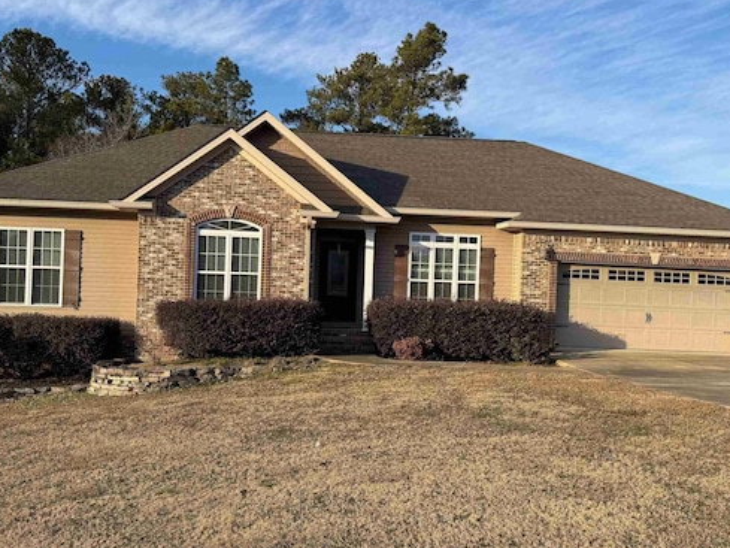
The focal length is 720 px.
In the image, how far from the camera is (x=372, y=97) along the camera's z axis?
1481 inches

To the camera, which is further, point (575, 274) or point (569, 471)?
point (575, 274)

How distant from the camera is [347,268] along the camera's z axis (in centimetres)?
1792

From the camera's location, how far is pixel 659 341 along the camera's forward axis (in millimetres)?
16923

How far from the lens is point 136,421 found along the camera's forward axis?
8.98 meters

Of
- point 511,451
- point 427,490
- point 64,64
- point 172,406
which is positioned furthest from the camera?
point 64,64

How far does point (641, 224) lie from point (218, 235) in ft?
30.9

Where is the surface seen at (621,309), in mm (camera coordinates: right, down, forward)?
(6001, 839, 16891)

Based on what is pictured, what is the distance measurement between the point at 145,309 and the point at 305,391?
5385mm

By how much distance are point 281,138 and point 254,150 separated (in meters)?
1.93

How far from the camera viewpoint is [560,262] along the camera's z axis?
16.5 meters

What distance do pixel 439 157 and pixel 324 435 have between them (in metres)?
12.9

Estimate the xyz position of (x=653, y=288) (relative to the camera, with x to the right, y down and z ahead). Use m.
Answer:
(6.74, 0.35, 16.93)

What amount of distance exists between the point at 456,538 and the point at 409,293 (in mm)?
11812

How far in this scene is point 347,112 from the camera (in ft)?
128

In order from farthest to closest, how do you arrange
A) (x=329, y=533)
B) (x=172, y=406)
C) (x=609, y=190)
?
(x=609, y=190), (x=172, y=406), (x=329, y=533)

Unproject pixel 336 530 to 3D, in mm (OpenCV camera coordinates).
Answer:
(-200, 1800, 4995)

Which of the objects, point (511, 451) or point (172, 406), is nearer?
point (511, 451)

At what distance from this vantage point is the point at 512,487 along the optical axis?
235 inches

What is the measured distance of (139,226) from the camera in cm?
1454

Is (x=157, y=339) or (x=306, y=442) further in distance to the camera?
(x=157, y=339)

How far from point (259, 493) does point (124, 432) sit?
10.6 ft

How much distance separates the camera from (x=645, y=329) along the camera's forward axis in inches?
667
